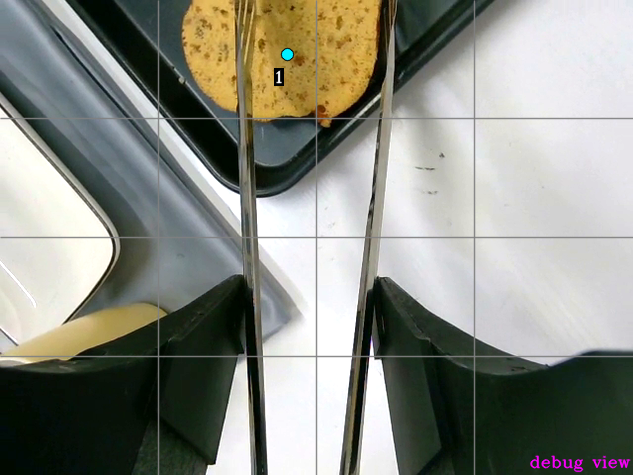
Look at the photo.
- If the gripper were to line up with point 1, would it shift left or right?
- left
